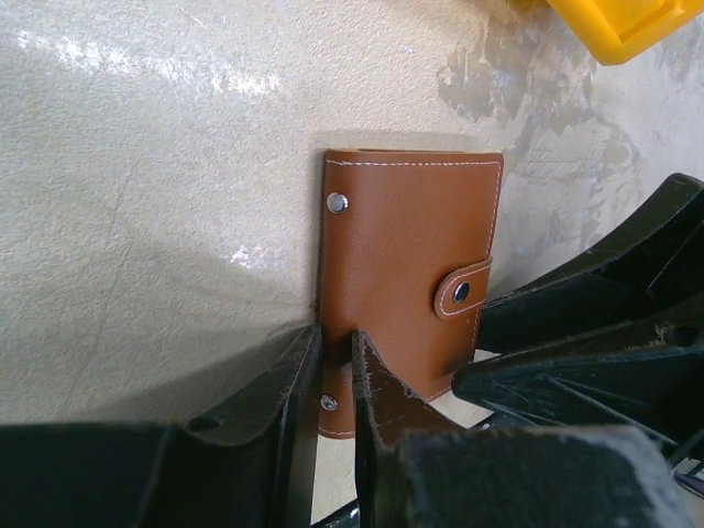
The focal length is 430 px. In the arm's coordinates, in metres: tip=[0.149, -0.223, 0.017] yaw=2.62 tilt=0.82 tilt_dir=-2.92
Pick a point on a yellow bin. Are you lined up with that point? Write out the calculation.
Yellow bin: pixel (617, 30)
Going straight down, the gripper lands at: (335, 338)
Gap right in the image ≈ 0.113 m
Gap up in the image ≈ 0.106 m
Image right, in the arm's axes = (cos(yaw), sin(yaw)) = (cos(2.62), sin(2.62)) = (-0.867, 0.498)
Image up, in the arm's axes = (-sin(yaw), cos(yaw)) = (-0.498, -0.867)
Move = gap right · image right + gap up · image up = 0.113 · (-0.867, 0.498) + 0.106 · (-0.498, -0.867) = (-0.151, -0.036) m
Target = tip + move = (0.149, -0.223) + (-0.151, -0.036) = (-0.002, -0.259) m
Length of the move = √((-0.151)² + (-0.036)²) = 0.155 m
Lined up (within 0.02 m)? 0.155 ≥ 0.02, so no
